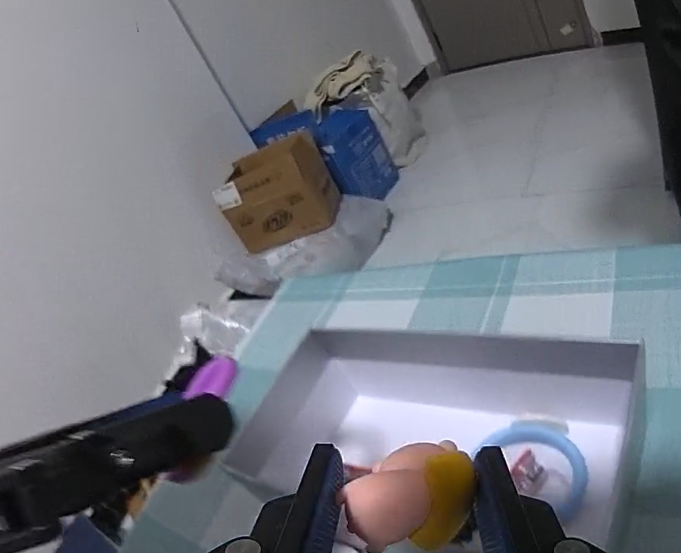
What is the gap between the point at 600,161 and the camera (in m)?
1.149

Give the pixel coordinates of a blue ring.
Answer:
(576, 467)

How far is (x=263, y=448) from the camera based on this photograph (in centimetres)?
24.2

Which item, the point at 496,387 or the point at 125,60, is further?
the point at 125,60

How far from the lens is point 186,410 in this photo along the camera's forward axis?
137 mm

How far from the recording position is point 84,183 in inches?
39.72

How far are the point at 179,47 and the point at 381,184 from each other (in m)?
0.765

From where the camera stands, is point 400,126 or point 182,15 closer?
point 182,15

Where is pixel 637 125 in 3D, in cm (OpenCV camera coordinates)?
(88.3, -49.6, 121.4)

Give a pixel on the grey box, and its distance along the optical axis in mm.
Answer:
[476,355], 216 mm

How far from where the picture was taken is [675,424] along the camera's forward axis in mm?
178

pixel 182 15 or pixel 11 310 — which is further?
pixel 182 15

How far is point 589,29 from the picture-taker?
190.3 centimetres

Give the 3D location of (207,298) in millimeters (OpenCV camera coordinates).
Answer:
(-366, 54, 1278)

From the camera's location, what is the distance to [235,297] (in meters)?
1.306

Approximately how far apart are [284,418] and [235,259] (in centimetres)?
107.9

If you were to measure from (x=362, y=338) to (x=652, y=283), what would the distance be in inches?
7.23

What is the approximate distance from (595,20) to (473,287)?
89.81 inches

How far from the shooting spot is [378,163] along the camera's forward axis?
148.3 centimetres
